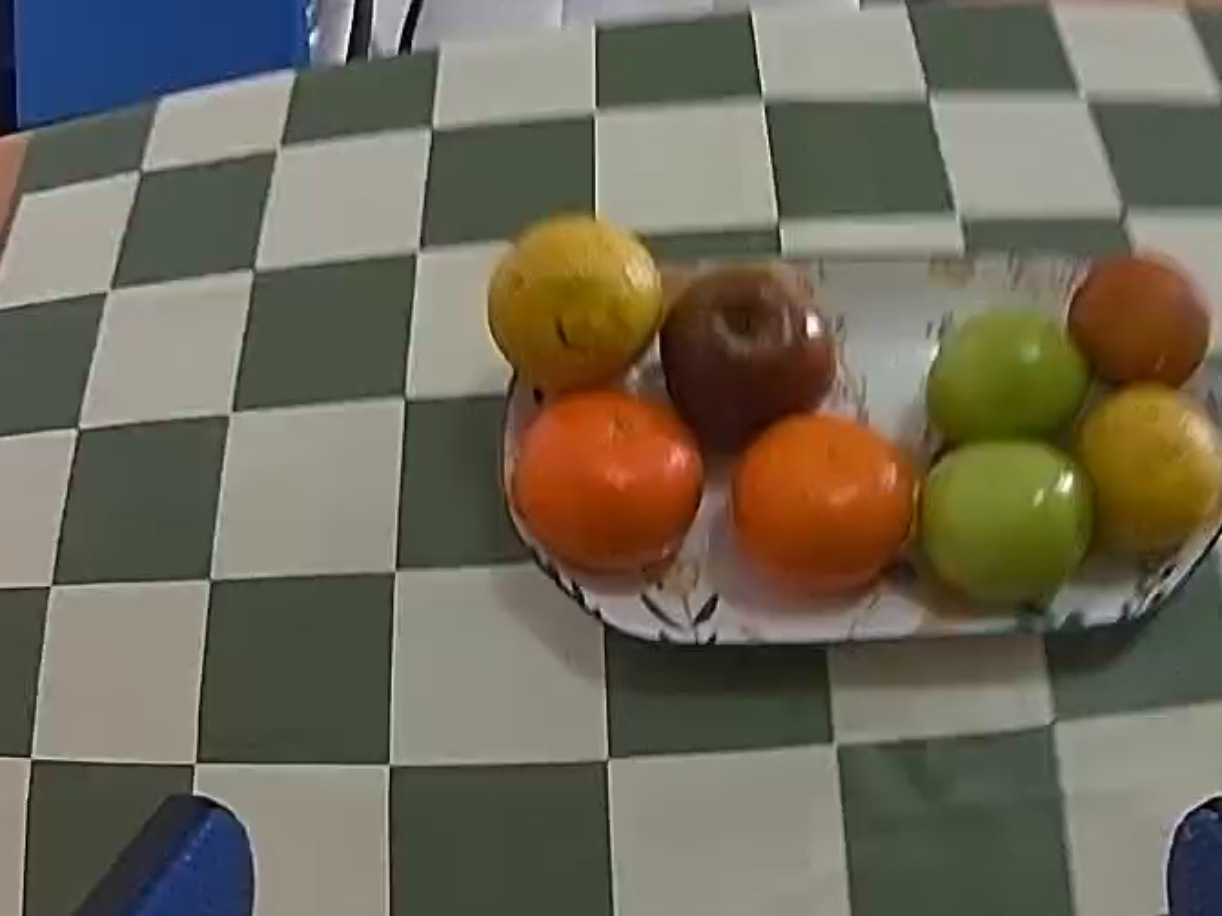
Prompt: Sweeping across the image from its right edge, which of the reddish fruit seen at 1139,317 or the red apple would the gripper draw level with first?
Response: the reddish fruit

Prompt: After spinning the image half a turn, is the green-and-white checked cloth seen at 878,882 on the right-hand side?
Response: no

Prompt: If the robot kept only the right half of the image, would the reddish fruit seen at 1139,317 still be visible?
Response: yes

